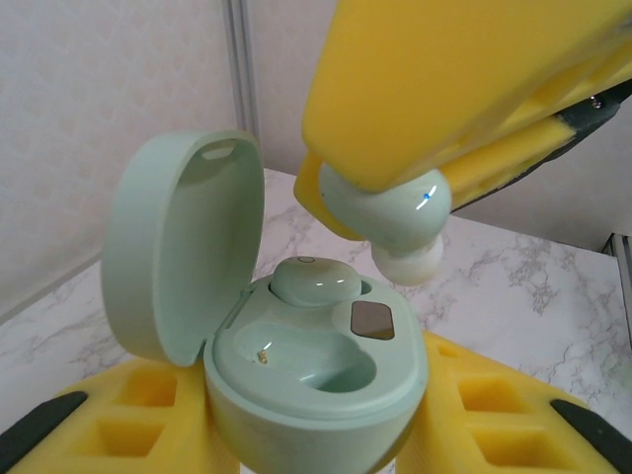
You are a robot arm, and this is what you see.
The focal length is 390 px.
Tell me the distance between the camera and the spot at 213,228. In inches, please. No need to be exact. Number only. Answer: 3
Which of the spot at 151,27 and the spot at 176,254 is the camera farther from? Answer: spot at 151,27
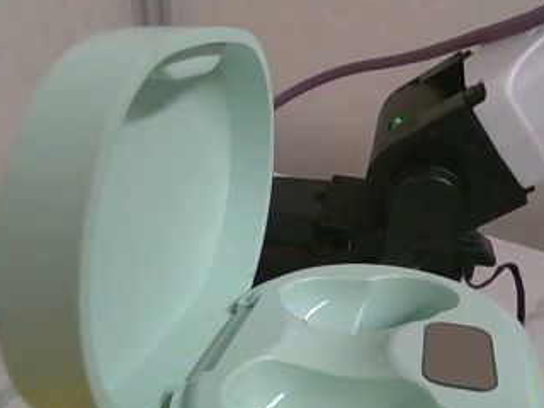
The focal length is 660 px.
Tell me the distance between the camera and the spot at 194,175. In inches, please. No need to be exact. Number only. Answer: 4
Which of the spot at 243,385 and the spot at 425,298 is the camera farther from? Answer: spot at 425,298
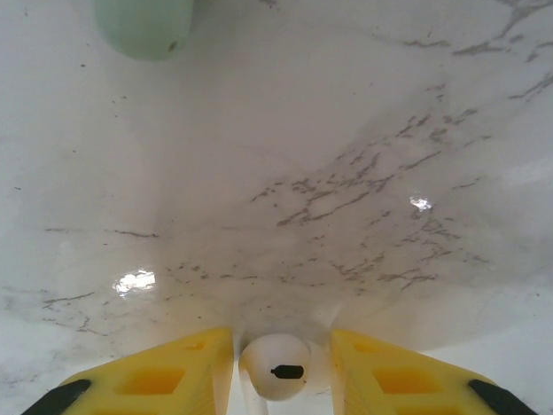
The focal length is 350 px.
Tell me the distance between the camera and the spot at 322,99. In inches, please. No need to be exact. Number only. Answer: 3
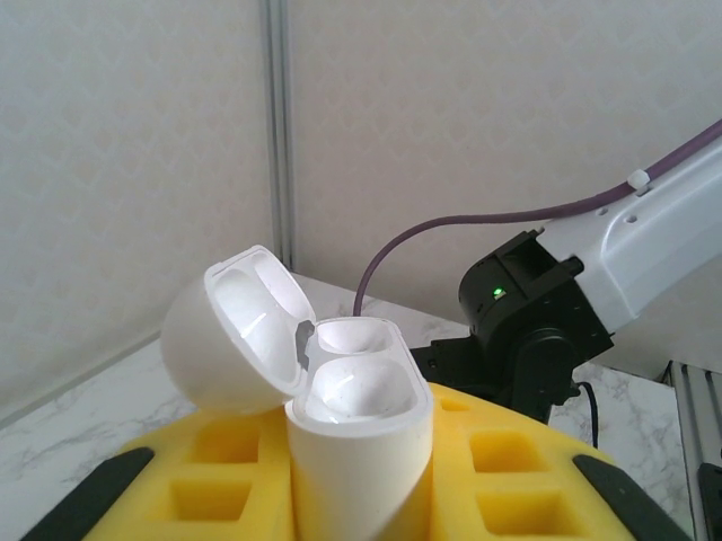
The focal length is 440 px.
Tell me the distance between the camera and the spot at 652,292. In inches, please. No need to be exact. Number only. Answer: 9
